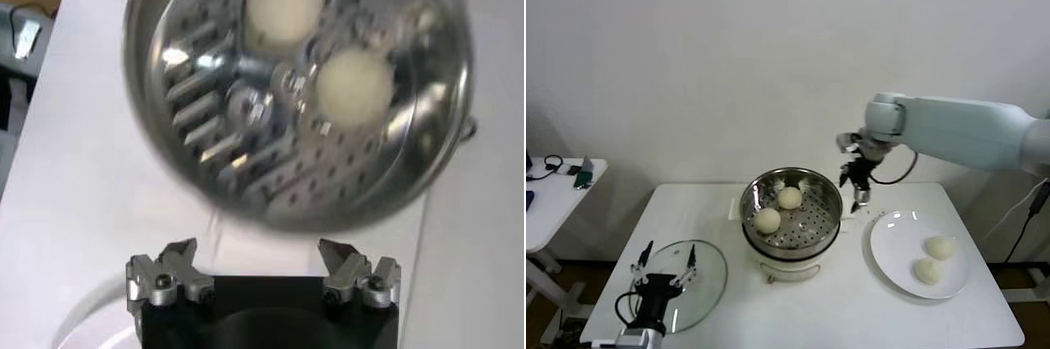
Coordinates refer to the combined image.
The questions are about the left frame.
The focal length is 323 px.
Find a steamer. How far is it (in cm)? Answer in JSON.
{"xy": [221, 136], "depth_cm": 32.1}
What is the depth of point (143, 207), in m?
0.449
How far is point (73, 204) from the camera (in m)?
0.439
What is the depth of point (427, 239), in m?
0.494
